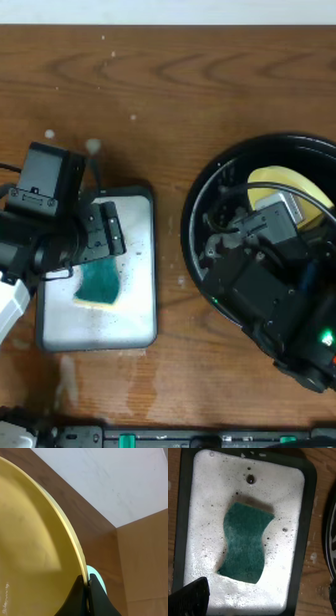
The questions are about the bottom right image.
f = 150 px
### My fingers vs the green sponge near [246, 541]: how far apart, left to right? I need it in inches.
left by 1.3 in

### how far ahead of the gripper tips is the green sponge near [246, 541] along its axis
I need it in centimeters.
roughly 12.8 cm

